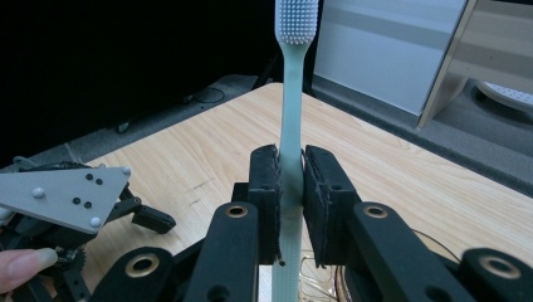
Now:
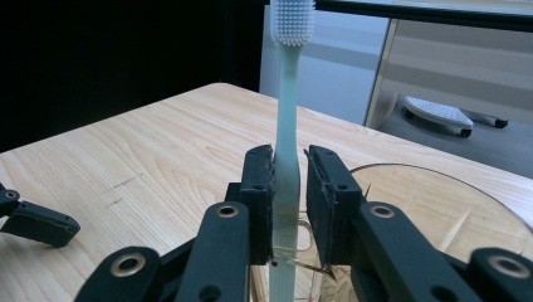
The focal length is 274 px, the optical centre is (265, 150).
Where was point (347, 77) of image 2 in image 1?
[410, 56]
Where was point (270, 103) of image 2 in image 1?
[320, 109]
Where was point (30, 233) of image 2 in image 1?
[147, 224]
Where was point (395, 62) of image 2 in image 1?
[469, 41]
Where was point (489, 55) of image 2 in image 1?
out of view
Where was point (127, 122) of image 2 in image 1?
[199, 125]
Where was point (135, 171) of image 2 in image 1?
[207, 175]
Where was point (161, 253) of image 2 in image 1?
hidden
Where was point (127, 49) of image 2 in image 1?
[192, 27]
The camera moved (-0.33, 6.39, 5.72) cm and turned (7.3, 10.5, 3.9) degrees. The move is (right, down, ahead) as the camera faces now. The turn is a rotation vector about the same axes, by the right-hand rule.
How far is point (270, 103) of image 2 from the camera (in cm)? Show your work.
Match in image 1: (320, 109)
Lens distortion: small
Without the rotation = (320, 109) rotated by (-7.3, -10.5, -3.9) degrees = (267, 143)
Shift in y = 143 - 103 = 40 px
Pixels from centre = 143 - 150 = -7 px
Depth = (focal length * move down - pixels from centre * move ahead) / shift = (274 * 6.39 - (-7) * 5.72) / 40 = (1750.86 - (-40.04)) / 40 = 1790.9 / 40 = 44.8 cm
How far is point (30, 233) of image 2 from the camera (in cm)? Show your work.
Match in image 1: (147, 224)
Lens distortion: small
Without the rotation = (147, 224) rotated by (-7.3, -10.5, -3.9) degrees = (81, 285)
Shift in y = 285 - 233 = 52 px
Pixels from centre = 285 - 150 = 135 px
Depth = (focal length * move down - pixels from centre * move ahead) / shift = (274 * 6.39 - 135 * 5.72) / 52 = (1750.86 - 772.2) / 52 = 978.66 / 52 = 18.8 cm
